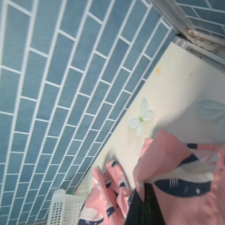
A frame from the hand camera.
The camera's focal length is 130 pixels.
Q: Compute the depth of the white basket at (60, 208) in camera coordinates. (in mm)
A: 539
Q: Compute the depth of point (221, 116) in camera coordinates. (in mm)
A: 181
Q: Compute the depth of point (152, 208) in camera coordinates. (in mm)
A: 63
